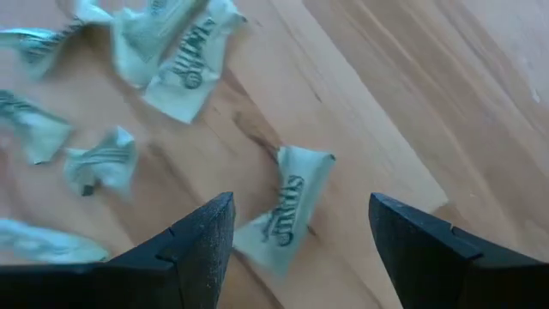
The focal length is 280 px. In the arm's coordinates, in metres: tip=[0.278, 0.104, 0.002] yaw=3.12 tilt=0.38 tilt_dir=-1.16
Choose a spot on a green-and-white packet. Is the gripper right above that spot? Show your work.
Green-and-white packet: pixel (283, 210)
Spot straight below the gripper: (308, 200)
Gap right in the image: about -0.010 m
Gap up in the image: about -0.004 m
Image right, in the arm's axes = (cos(yaw), sin(yaw)) = (cos(3.12), sin(3.12)) = (-1.000, 0.022)
Image up, in the arm's axes = (-sin(yaw), cos(yaw)) = (-0.022, -1.000)
Move = gap right * image right + gap up * image up = -0.010 * (-1.000, 0.022) + (-0.004) * (-0.022, -1.000) = (0.010, 0.004) m
New position = tip + move = (0.278, 0.104) + (0.010, 0.004) = (0.288, 0.108) m
Distance to move = sqrt(0.010^2 + 0.004^2) = 0.011 m
Lined up (within 0.02 m)? 0.011 < 0.02, so yes
